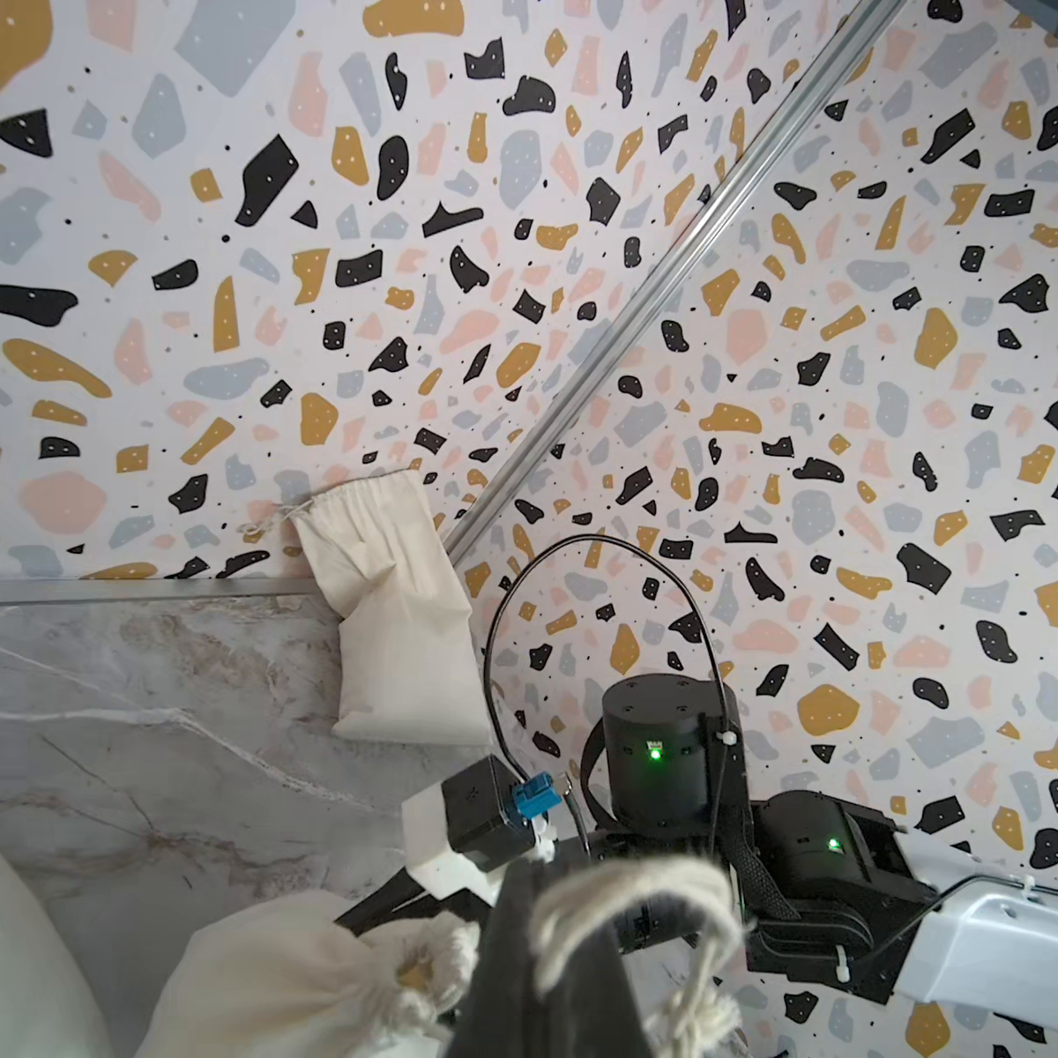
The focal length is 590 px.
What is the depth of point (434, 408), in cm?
67.0
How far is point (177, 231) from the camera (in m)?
0.384
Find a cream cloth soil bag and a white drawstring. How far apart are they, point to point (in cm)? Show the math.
Cream cloth soil bag: pixel (389, 585), depth ≈ 64.9 cm
White drawstring: pixel (594, 894), depth ≈ 7.9 cm
Gap across the image ≈ 18.4 cm
Depth gap = 64.9 − 7.9 = 57.0 cm
Total distance = √(gap across the image² + depth gap²) = √(18.4² + 57.0²) = 59.9 cm
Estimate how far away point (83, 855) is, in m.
0.360
